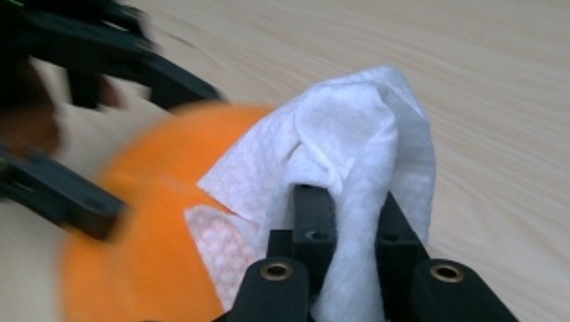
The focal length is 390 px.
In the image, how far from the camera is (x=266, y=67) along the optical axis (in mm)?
344

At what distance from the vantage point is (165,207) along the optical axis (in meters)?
0.113

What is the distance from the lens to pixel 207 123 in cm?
13.7

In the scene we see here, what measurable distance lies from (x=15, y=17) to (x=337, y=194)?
16.2 centimetres

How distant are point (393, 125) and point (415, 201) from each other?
2.9 centimetres

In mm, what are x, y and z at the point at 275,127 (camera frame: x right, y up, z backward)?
(-2, 9, -103)

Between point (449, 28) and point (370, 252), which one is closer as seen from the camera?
point (370, 252)

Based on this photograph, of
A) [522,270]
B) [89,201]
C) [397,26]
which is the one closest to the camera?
[89,201]

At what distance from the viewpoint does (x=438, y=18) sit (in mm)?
356

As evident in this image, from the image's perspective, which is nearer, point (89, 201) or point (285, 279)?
point (285, 279)

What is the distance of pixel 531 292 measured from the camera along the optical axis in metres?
0.169

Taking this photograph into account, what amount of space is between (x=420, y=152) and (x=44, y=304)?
0.212m

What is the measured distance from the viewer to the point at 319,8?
412 millimetres

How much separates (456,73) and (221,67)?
0.197 m

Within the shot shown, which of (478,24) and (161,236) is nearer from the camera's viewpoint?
(161,236)

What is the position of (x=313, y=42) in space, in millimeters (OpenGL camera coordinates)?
(27, 108, -363)

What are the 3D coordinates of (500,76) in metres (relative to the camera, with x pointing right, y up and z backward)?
(0.156, 0.061, -0.282)

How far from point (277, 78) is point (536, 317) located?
24.3 centimetres

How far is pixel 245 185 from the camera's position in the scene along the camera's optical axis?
0.351 ft

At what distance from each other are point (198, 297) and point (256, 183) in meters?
0.034

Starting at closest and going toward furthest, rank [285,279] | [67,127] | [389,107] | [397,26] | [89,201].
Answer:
[285,279] → [389,107] → [89,201] → [67,127] → [397,26]

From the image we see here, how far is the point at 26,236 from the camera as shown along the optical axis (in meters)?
0.250

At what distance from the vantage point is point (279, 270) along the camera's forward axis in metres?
0.070
